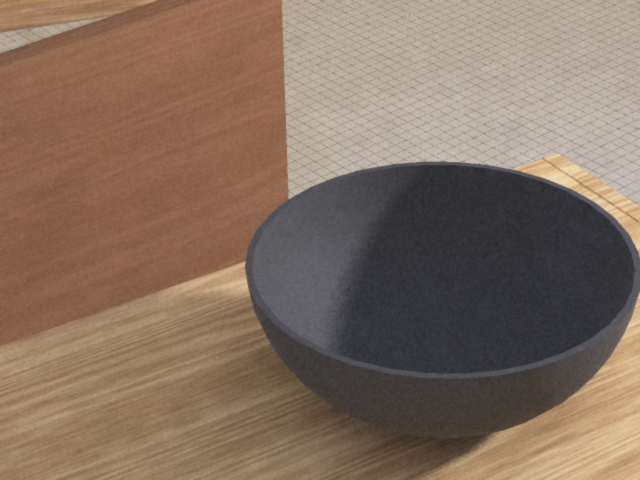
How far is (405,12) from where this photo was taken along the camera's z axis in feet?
9.780

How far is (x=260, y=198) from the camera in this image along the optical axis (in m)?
1.382

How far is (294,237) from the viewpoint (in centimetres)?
72.8

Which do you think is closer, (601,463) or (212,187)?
(601,463)

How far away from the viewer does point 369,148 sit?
2.568 metres

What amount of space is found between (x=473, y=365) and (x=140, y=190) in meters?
0.619

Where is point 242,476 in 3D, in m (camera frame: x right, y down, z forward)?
(-0.031, 0.094, 0.665)

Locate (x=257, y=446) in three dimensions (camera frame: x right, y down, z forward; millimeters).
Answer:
(-25, 84, 681)

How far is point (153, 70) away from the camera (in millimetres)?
1254

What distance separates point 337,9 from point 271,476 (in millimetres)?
2387

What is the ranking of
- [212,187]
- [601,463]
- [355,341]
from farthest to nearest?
[212,187]
[355,341]
[601,463]

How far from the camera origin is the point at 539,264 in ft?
2.427

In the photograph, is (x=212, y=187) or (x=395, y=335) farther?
(x=212, y=187)

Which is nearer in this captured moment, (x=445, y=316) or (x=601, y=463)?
(x=601, y=463)

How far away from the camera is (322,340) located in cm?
72.1

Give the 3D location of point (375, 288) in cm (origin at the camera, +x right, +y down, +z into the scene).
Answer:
(2.5, 2.2, 74.9)

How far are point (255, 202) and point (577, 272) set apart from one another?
2.223 ft

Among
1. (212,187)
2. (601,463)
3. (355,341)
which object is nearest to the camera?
(601,463)

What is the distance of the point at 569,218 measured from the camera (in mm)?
729

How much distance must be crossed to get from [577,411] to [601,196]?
17.5 cm

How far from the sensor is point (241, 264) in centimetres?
79.5

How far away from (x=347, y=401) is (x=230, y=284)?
0.498ft

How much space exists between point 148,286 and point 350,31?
1.639 meters
